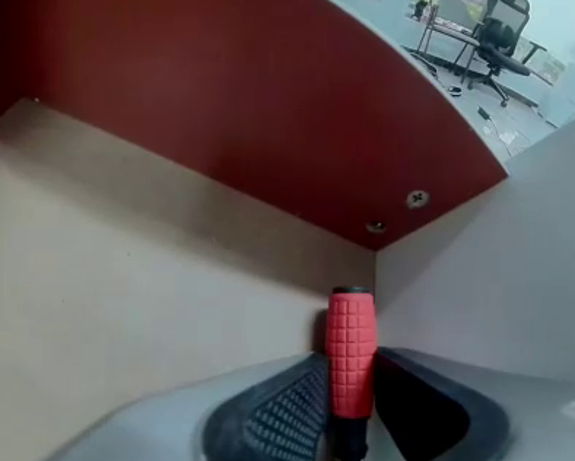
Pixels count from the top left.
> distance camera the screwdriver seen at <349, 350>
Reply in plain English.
From the viewpoint of this photo, the screwdriver seen at <349, 350> is 0.085 m away.
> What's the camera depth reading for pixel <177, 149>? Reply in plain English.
The distance from the camera to pixel <177, 149> is 0.101 m.
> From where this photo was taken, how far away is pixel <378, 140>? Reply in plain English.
The camera's distance to pixel <378, 140> comes out to 0.077 m.
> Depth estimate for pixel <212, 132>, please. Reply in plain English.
The camera's distance to pixel <212, 132> comes out to 0.091 m.
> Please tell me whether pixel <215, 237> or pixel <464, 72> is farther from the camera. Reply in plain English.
In this photo, of pixel <215, 237> and pixel <464, 72>, the more distant one is pixel <464, 72>.
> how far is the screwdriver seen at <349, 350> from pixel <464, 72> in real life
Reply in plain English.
The real-world distance between pixel <464, 72> and the screwdriver seen at <349, 350> is approximately 3.000 m.
